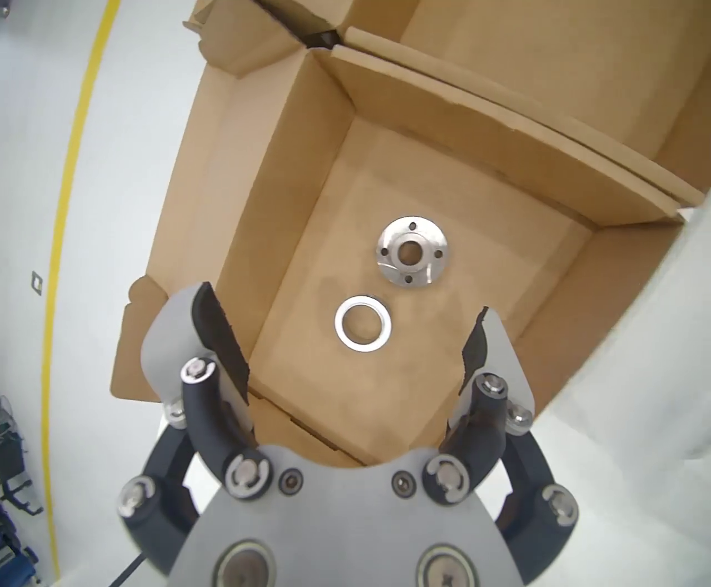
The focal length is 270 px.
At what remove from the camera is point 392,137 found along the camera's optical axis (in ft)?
0.68

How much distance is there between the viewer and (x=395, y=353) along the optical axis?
23.6cm

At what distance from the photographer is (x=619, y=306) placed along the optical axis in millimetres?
136

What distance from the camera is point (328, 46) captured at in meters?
0.16

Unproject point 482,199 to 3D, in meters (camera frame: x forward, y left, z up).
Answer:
(0.195, -0.102, 0.073)

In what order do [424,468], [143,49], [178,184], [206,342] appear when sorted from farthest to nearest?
[143,49] > [178,184] > [206,342] > [424,468]

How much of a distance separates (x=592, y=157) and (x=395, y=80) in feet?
0.36

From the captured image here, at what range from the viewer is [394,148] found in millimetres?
207

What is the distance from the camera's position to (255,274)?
8.97 inches

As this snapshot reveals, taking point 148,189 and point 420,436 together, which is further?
point 148,189

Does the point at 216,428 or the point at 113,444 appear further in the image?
the point at 113,444

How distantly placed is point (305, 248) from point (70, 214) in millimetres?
1801

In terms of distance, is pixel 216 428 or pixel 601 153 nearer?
pixel 216 428

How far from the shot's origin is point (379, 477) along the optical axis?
0.06 meters

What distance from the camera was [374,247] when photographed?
226 millimetres

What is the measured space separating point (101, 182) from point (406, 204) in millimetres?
1646

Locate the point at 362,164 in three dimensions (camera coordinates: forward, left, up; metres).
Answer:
(0.217, -0.014, 0.109)

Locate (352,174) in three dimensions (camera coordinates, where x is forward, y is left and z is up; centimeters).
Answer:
(22.1, -0.5, 10.3)

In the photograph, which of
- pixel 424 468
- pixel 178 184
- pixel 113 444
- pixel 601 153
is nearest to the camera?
pixel 424 468

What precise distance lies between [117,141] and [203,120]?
4.168 ft

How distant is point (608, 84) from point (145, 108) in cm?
152.9

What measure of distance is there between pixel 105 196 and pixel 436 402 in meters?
1.68

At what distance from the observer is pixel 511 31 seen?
0.17 metres
